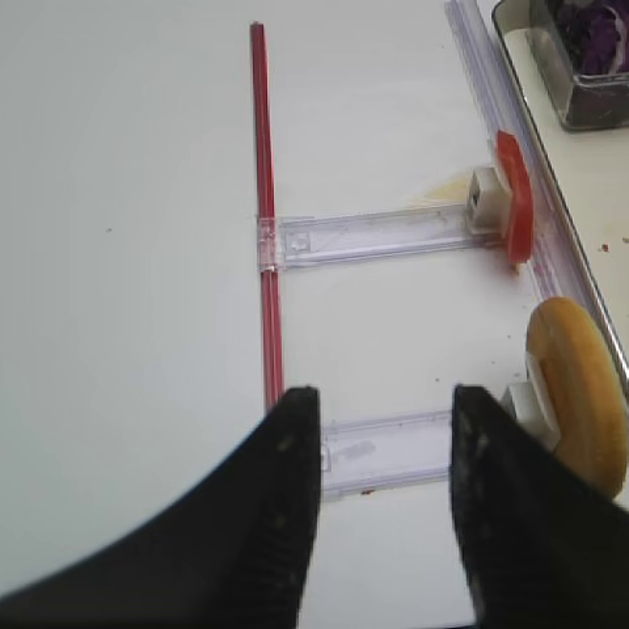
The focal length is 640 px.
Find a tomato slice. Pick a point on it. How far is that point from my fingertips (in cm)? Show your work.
Where the fingertips would meet: pixel (388, 432), depth: about 12.1 cm
Tomato slice: pixel (519, 229), depth: about 35.1 cm
Ahead = object depth - fingertip depth = 35.1 - 12.1 = 23.0 cm
Right of the fingertips: about 7.4 cm
Down from the fingertips: about -5.8 cm
Total distance = sqrt(ahead^2 + right^2 + down^2) = sqrt(23.0^2 + 7.4^2 + (-5.8)^2) = 24.8 cm
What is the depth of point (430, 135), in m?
0.444
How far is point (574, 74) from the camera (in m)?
0.404
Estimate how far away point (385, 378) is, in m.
0.343
